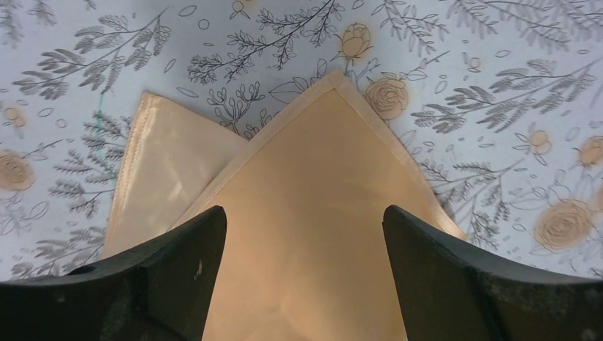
> Estimate depth: the point at x=487, y=209. Use a full sentence.
In camera coordinates, the point at x=487, y=209 has a depth of 219 millimetres.
> Find the distance between the point at x=112, y=313 and the camera. Use a full sentence.
The distance from the camera to the point at x=112, y=313 comes out to 64 millimetres.
> What's the range from the camera to the point at x=398, y=214? Use a full sentence.
From the lens, the point at x=398, y=214 is about 129 millimetres away.
